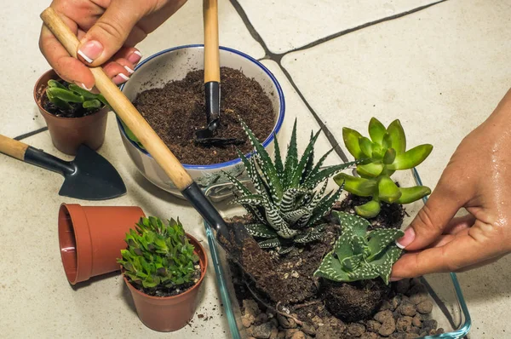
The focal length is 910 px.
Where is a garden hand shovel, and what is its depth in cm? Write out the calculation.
Location: (166, 161)
Endpoints: (43, 13), (271, 271)
Apparent size = √((271 − 43)² + (271 − 13)²) = 344 px
Real size ≈ 21.7 cm
Depth = focal length × real size / apparent size = 910 × 21.7 / 344 = 57.4 cm
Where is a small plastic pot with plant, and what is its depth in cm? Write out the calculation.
Location: (163, 272)
Endpoints: (155, 217), (171, 330)
Apparent size = √((171 − 155)² + (330 − 217)²) = 114 px
Real size ≈ 7.5 cm
Depth = focal length × real size / apparent size = 910 × 7.5 / 114 = 59.9 cm
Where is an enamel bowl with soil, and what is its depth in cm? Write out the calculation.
Location: (186, 112)
Endpoints: (119, 127), (283, 96)
Apparent size = √((283 − 119)² + (127 − 96)²) = 167 px
Real size ≈ 12.5 cm
Depth = focal length × real size / apparent size = 910 × 12.5 / 167 = 68.1 cm
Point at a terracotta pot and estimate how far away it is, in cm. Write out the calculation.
Location: (170, 305)
Endpoints: (146, 325), (207, 256)
Apparent size = √((207 − 146)² + (325 − 256)²) = 92 px
Real size ≈ 6.2 cm
Depth = focal length × real size / apparent size = 910 × 6.2 / 92 = 61.3 cm
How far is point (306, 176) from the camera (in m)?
0.583
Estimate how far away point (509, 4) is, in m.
0.846
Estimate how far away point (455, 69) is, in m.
0.791
